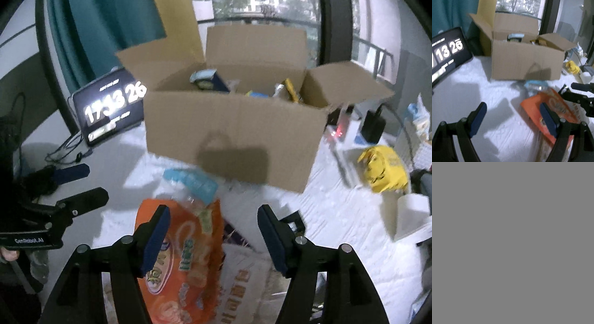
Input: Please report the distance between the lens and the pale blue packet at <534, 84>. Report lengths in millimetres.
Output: around 198 millimetres
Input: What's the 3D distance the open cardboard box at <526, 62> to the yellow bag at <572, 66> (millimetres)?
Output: around 291 millimetres
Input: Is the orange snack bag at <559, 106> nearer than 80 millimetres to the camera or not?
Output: nope
